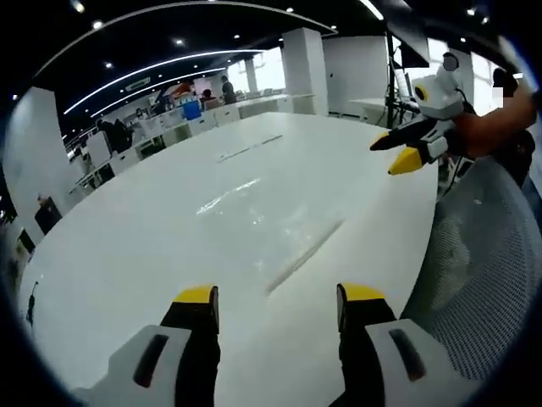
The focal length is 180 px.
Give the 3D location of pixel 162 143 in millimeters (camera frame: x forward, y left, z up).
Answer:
(3620, 2813, 1488)

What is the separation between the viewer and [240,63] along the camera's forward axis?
4933 mm

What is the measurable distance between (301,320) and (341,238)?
135 mm

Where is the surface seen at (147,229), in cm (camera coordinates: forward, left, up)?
(31.6, 27.9, -5.5)

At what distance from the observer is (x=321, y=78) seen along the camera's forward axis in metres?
3.587

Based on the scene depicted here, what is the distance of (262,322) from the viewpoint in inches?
6.61

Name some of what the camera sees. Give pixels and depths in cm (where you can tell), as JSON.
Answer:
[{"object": "wide white worktop", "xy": [169, 246], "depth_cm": 27.4}, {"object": "clear plastic zip bag", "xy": [271, 225]}]

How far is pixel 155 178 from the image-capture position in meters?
0.536

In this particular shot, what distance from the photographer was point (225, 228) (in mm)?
298

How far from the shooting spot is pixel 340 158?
0.470m

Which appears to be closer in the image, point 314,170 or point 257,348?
point 257,348

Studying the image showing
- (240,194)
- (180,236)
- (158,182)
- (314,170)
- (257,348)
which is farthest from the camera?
(158,182)

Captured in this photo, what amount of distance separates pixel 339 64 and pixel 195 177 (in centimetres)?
540.0

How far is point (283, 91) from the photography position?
4549 mm

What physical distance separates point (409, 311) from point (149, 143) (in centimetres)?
471.5

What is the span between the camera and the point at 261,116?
1.170 meters

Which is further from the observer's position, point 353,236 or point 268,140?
point 268,140

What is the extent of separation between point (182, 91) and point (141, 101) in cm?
155.6
